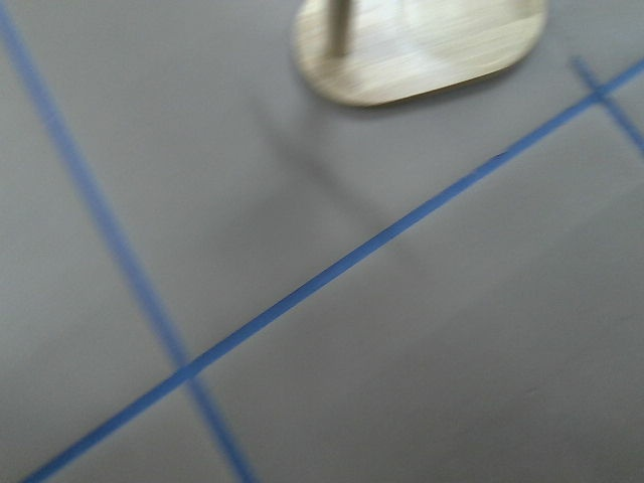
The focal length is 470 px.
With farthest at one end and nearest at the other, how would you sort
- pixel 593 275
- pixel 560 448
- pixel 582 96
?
1. pixel 582 96
2. pixel 593 275
3. pixel 560 448

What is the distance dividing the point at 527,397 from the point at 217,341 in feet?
0.775

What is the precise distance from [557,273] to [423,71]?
0.195m

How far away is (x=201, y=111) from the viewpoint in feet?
1.295

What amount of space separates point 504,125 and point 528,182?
5.2cm

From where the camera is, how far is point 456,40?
1.295ft

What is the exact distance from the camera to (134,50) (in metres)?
0.407

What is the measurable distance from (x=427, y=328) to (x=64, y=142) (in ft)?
1.096

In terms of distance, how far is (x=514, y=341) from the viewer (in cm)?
35.6

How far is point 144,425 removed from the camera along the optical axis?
348mm

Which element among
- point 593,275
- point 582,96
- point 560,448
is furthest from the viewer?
point 582,96

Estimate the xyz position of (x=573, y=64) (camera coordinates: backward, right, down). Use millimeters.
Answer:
(-399, 214, -153)

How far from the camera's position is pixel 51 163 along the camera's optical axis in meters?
0.389

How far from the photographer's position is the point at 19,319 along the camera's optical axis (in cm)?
36.4

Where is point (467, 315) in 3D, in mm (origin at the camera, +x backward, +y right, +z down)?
(-360, 111, 55)

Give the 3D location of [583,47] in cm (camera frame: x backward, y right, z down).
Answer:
(-40.2, 22.5, -16.9)

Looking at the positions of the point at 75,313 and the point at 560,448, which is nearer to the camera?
the point at 560,448

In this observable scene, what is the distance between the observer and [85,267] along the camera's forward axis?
1.219 feet

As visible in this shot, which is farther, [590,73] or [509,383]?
[590,73]

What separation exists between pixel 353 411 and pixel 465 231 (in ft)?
0.535

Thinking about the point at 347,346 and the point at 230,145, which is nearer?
the point at 347,346

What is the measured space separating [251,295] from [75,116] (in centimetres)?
21.6

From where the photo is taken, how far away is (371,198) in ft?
1.242
